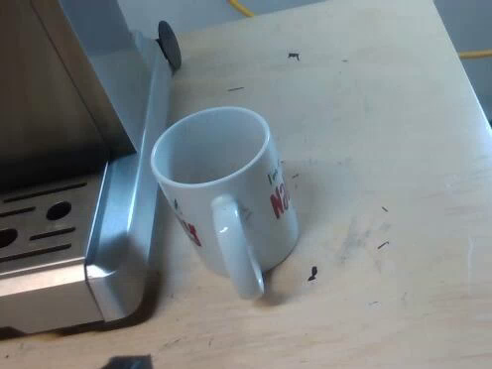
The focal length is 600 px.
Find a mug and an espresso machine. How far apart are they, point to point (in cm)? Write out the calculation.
Mug: at (216, 168), depth ≈ 45.3 cm
Espresso machine: at (84, 81), depth ≈ 43.5 cm
Gap in the image plane ≈ 10.7 cm
Depth gap = 45.3 - 43.5 = 1.8 cm
Straight-line distance = sqrt(gap in the image plane^2 + depth gap^2) = sqrt(10.7^2 + 1.8^2) = 10.9 cm
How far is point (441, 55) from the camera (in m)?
0.59
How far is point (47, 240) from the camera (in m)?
0.42
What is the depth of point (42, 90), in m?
0.43
